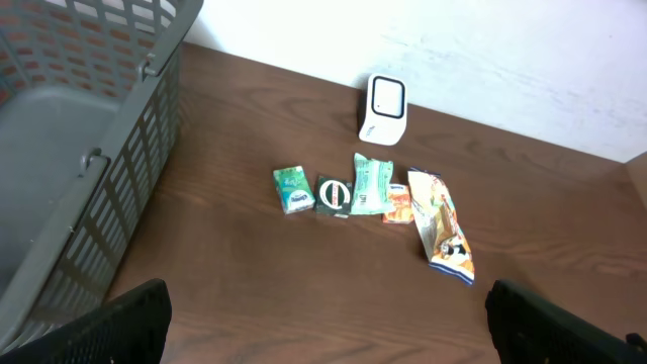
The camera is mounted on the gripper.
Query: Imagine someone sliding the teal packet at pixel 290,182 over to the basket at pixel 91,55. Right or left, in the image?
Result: left
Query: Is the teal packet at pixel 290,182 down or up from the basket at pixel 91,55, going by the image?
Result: down
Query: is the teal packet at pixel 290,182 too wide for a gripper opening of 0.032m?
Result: yes
